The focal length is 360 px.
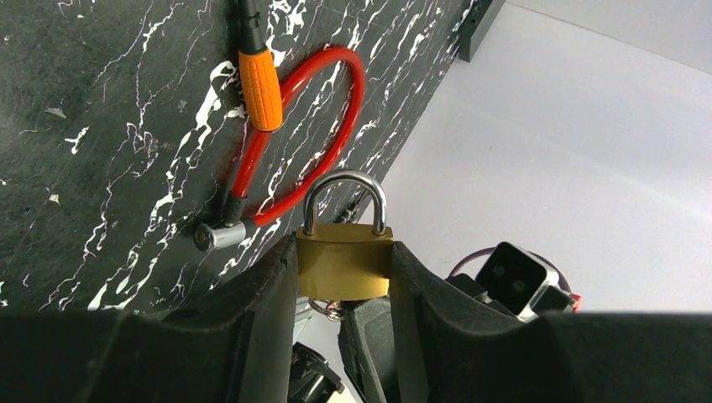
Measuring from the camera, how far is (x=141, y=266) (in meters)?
0.275

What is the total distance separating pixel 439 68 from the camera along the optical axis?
0.689 meters

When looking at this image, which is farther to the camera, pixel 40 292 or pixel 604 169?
pixel 604 169

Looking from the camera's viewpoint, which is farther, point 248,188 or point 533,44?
point 533,44

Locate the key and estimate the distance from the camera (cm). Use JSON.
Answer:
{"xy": [260, 80], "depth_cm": 24.9}

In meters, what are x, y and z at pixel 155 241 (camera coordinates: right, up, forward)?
(-0.147, -0.028, 0.274)

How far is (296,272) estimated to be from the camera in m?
0.133

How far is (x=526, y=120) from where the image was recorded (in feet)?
2.376

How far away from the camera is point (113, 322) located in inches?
1.45

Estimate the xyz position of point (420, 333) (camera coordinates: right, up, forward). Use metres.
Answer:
(0.016, -0.028, 0.080)

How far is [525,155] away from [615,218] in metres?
0.196

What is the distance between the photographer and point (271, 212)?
38.8 cm

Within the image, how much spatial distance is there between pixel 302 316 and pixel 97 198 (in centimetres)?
60.5

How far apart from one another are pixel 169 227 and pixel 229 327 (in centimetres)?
24.4

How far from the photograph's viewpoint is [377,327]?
16.6 cm

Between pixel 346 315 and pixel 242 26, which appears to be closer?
pixel 346 315

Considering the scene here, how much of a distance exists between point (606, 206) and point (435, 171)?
32.0 centimetres

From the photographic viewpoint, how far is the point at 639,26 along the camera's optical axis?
649 millimetres
